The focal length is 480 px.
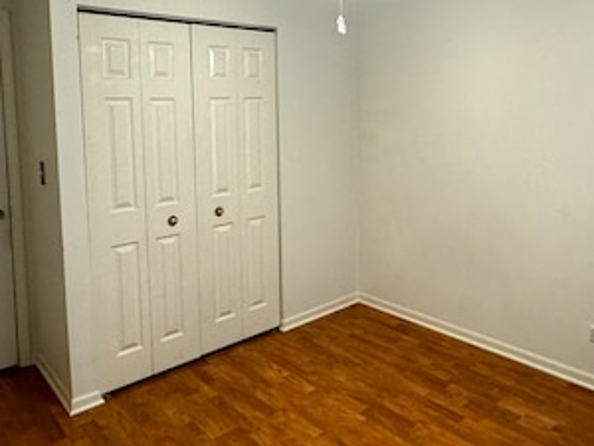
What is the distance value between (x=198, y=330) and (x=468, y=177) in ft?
6.03

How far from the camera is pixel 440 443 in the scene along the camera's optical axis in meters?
2.25

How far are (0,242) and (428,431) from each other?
2477 millimetres

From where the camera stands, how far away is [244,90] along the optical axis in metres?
2.92

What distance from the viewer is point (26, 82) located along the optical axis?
2.64 m

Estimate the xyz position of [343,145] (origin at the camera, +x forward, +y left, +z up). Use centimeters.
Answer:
(345, -36, 59)

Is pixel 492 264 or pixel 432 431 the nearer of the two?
pixel 432 431

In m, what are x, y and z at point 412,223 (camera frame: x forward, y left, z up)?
(3.25, -0.81, 0.03)

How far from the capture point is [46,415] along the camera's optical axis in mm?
2672

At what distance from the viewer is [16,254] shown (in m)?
3.00

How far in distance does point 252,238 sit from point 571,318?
6.20ft

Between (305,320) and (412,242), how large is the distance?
911 millimetres

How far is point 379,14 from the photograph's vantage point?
308cm

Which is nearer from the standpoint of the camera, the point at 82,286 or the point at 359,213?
the point at 82,286

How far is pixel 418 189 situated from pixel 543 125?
3.10 feet

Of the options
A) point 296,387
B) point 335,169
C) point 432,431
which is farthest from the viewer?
point 335,169

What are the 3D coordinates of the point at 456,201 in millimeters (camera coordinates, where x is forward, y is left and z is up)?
(2935, -1013, 158)

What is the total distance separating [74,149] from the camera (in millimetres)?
2418

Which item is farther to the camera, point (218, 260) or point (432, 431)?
point (218, 260)

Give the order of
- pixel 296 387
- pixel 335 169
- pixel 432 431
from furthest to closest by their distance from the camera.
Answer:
pixel 335 169, pixel 296 387, pixel 432 431

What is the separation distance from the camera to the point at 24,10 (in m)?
2.52

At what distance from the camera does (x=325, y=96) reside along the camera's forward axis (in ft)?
10.7

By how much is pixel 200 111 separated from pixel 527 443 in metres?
2.31
